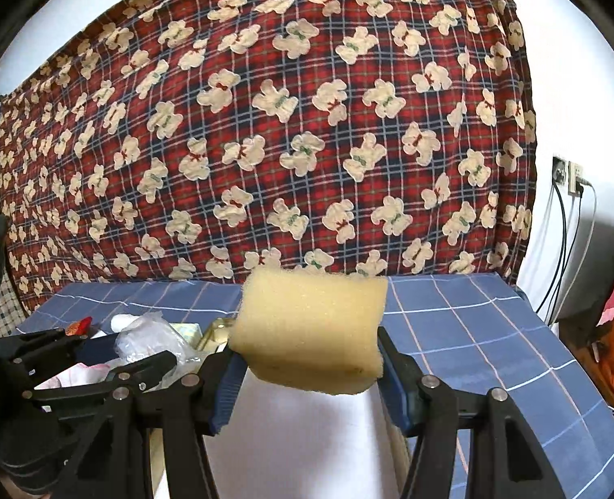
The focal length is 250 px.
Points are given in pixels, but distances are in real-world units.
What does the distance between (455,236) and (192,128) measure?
0.523m

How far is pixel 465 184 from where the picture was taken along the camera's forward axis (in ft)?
1.293

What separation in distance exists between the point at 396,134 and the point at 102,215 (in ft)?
2.013

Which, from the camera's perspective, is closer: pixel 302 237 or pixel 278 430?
pixel 278 430

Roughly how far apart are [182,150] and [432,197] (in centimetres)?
44.9

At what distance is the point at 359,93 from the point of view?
350 millimetres

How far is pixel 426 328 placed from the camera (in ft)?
1.052

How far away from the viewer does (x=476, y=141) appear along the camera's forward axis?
14.32 inches

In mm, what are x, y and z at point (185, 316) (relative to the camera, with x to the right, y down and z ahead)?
(-207, 110, 376)

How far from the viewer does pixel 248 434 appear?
17.8 cm

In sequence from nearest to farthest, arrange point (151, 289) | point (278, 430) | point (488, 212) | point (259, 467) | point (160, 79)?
point (259, 467) → point (278, 430) → point (160, 79) → point (488, 212) → point (151, 289)

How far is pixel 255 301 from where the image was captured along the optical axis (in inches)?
3.89

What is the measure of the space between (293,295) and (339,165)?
1.143 ft

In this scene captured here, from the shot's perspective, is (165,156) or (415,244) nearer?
(165,156)

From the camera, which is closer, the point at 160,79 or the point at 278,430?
the point at 278,430

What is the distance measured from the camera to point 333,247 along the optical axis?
45.9 centimetres

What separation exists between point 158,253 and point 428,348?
515 mm

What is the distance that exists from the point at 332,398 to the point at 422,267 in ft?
1.118

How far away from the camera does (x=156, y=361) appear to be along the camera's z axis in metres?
0.123

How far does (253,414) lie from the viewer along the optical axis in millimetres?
202

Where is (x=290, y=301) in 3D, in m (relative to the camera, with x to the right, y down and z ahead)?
(-0.006, 0.021, 0.098)

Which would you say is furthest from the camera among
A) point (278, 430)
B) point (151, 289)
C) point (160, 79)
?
point (151, 289)

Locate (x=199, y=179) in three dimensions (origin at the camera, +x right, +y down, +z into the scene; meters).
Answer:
(-0.186, -0.125, 0.396)
